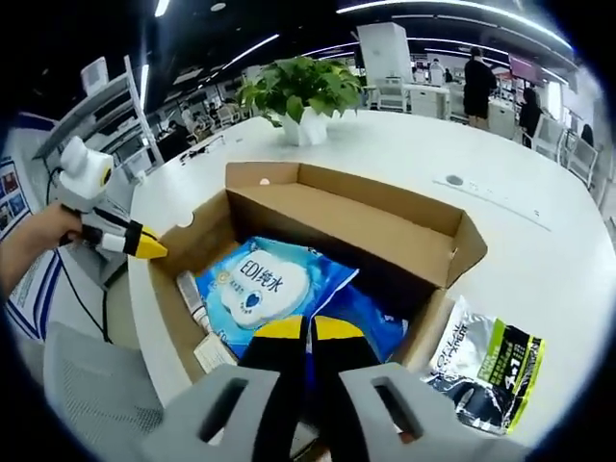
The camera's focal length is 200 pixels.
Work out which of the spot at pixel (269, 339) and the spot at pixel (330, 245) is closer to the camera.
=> The spot at pixel (269, 339).
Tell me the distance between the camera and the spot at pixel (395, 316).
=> 14.1 cm.
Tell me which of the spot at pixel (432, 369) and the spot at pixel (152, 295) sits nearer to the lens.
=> The spot at pixel (432, 369).
